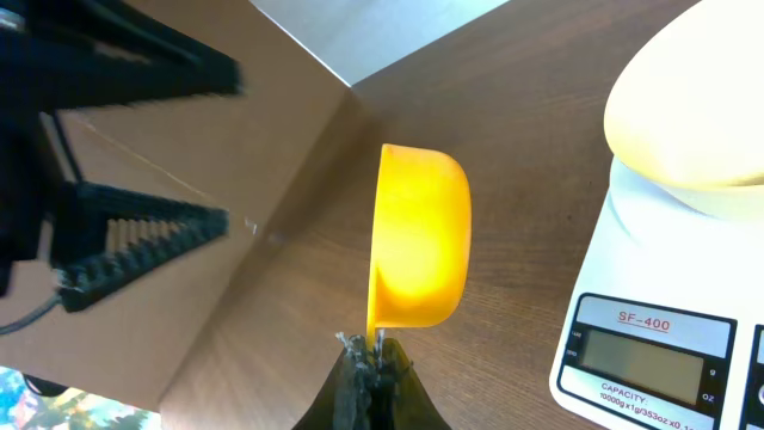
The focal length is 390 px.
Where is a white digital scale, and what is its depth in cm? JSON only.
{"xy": [659, 366], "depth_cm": 17.8}
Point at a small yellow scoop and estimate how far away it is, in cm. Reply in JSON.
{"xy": [423, 208], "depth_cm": 9.7}
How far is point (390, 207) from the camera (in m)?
0.10
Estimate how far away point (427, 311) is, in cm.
9.9
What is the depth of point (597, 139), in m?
0.30
